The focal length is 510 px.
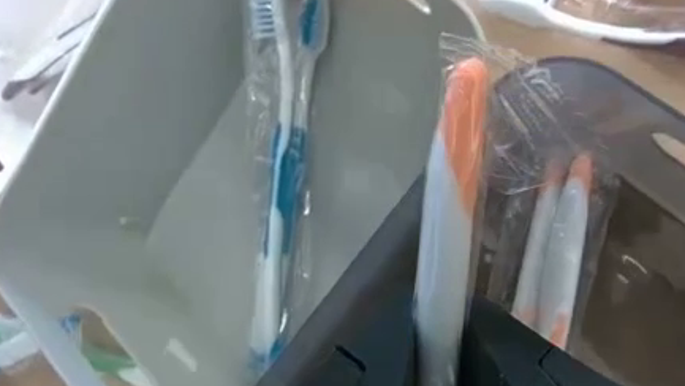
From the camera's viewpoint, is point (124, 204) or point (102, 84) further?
point (124, 204)

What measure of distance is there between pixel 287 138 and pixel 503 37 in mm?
104

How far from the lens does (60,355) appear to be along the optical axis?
212 mm

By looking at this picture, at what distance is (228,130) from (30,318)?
12.0cm

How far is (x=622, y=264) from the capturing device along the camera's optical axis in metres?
0.189

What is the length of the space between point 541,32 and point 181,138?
0.176 metres

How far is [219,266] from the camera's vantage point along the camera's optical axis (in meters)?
0.269

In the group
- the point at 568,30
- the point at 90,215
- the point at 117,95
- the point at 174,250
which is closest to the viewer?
the point at 568,30

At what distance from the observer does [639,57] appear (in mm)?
191

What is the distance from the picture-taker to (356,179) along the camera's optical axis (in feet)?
0.773

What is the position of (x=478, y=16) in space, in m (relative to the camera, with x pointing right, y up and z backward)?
(0.059, 0.076, -0.221)

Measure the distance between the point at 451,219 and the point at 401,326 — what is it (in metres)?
0.020

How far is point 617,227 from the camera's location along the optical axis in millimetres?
190

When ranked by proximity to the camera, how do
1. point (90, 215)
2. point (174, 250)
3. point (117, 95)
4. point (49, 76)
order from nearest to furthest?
point (117, 95)
point (90, 215)
point (174, 250)
point (49, 76)

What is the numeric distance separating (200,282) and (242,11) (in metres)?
0.135

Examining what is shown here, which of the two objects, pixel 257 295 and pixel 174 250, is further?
pixel 174 250

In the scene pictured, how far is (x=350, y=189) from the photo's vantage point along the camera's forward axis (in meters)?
0.237

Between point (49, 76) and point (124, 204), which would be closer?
point (124, 204)

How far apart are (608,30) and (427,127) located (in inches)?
3.15

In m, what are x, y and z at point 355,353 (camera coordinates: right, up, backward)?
(0.002, -0.023, -0.072)

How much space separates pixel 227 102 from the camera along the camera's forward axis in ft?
0.887

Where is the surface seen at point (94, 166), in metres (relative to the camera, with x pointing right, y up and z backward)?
(-0.111, 0.011, -0.245)

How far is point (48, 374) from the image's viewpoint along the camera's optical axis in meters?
0.322
